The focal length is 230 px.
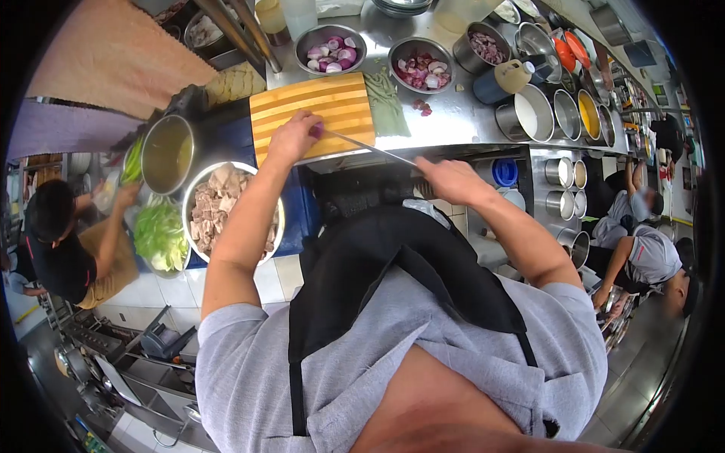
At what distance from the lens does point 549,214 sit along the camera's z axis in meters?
0.768

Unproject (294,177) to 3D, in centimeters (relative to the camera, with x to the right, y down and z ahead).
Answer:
(-25.5, -18.4, 83.5)

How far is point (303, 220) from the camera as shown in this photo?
2.766ft

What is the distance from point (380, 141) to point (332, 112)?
0.455 ft

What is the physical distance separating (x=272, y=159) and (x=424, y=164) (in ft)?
0.944

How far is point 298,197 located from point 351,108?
42.4cm

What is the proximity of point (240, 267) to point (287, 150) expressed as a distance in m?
0.233

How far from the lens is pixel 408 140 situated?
1.842 feet

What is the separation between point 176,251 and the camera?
0.720m

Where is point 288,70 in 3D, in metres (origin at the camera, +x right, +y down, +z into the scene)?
(-0.197, -0.424, 0.504)

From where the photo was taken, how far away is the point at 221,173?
58.7 centimetres

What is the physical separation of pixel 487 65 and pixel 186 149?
108.2cm

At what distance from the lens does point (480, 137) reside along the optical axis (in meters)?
0.582

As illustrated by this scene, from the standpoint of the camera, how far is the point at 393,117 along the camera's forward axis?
1.795ft

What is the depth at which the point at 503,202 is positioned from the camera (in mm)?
337

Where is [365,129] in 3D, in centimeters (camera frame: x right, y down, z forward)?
(0.9, -23.5, 52.7)

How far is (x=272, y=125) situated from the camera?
0.513m
